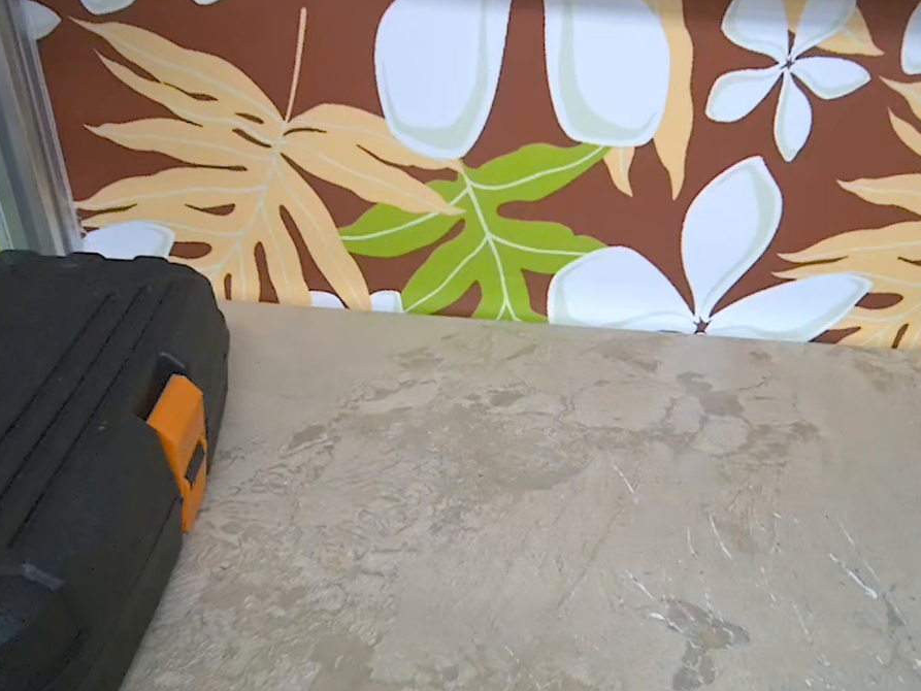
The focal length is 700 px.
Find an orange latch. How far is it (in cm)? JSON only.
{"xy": [177, 417], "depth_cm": 27.4}
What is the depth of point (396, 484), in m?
0.34
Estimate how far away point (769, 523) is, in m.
0.33
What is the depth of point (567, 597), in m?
0.28
